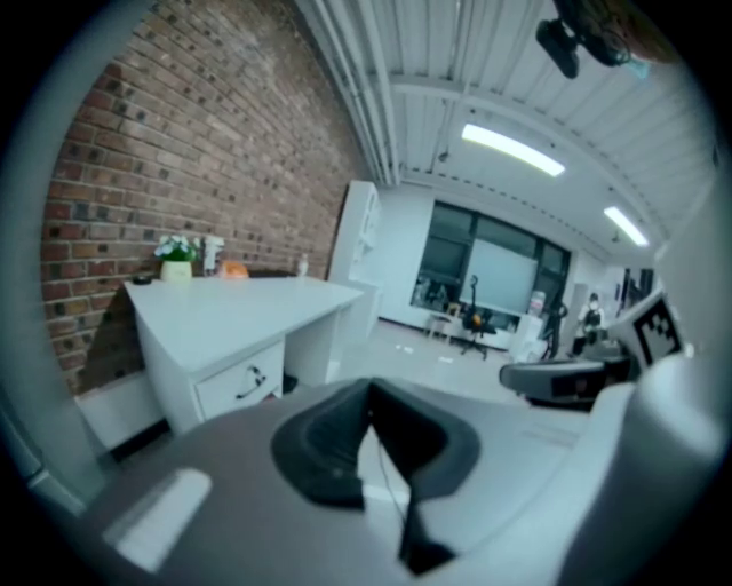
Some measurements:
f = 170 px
Please tell me the depth of the desk at (229, 315) as seen from the camera. (in metres)
Answer 'null' if you can't see it.
=> 0.4 meters
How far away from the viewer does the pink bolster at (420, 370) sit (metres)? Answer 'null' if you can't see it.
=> null
